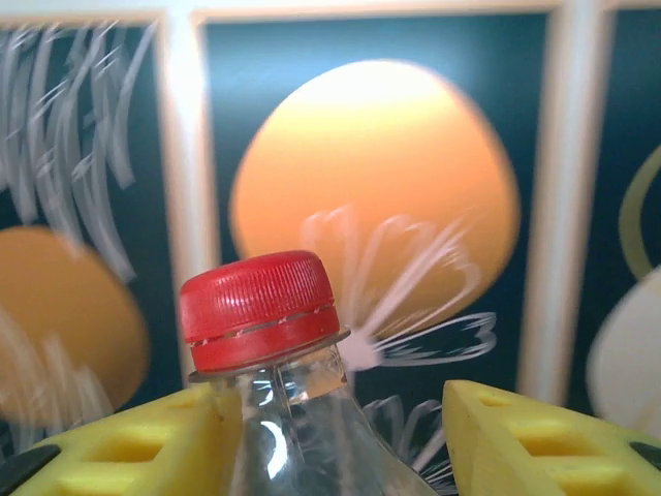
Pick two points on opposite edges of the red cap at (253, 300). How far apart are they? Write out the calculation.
Physical size ≈ 2.0 cm
Endpoints: (242, 261), (270, 359)
Apparent size = √((270 − 242)² + (359 − 261)²) = 102 px
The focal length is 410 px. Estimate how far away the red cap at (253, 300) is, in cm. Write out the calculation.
Depth = focal length × physical size ÷ apparent size = 410 × 2.0 ÷ 102 = 8.0 cm
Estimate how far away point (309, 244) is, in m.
0.40
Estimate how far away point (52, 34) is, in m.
0.37
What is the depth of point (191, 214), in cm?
39.9
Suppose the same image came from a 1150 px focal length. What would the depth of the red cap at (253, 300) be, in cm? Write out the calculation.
Depth = focal length × physical size ÷ apparent size = 1150 × 2.0 ÷ 102 = 22.5 cm
